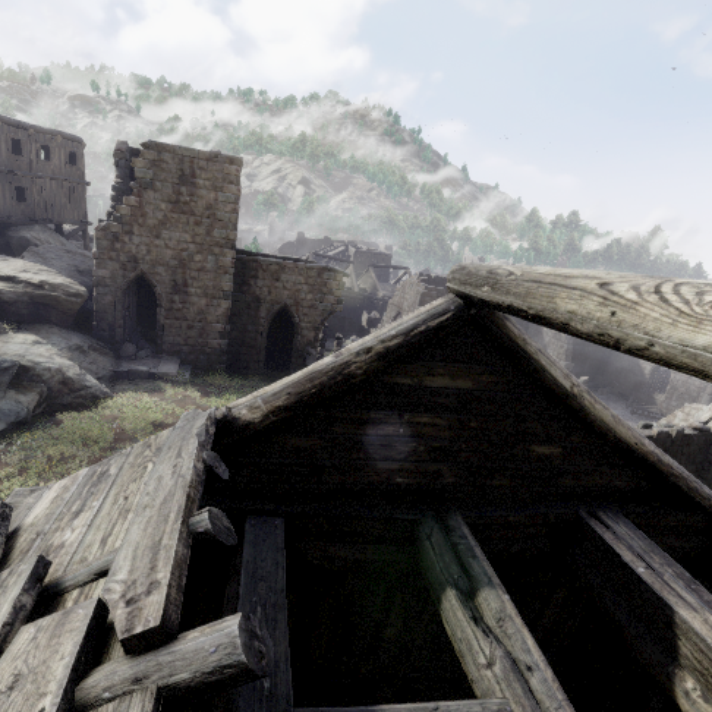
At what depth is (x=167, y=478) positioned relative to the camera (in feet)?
11.6

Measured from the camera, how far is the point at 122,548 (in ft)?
9.57

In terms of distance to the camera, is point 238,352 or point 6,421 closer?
point 6,421

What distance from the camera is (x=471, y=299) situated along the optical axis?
484 cm

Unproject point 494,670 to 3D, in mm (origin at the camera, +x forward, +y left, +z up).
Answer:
(3618, -1070, -2413)

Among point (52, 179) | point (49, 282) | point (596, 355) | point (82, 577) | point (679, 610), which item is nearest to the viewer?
point (82, 577)

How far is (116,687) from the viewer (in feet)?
7.09

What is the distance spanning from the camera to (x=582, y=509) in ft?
19.3

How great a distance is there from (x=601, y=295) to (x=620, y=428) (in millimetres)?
3711

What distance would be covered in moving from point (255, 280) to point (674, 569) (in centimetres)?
2223

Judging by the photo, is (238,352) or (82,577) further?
(238,352)

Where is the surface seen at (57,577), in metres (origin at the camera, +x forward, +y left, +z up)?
(3.06, 1.90, -1.41)

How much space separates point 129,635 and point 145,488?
57.1 inches

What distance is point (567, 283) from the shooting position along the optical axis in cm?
305

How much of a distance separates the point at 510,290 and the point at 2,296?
21.8m

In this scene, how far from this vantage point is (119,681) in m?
2.17

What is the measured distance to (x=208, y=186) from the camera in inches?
851

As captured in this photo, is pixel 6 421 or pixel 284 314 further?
pixel 284 314

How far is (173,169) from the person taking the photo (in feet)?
69.1

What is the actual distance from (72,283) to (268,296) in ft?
29.0

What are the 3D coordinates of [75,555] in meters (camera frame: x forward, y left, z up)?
(3.28, 1.92, -1.36)

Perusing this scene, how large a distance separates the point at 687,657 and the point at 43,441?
49.6 ft

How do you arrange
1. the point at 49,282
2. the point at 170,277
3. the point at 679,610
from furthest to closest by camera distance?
1. the point at 170,277
2. the point at 49,282
3. the point at 679,610
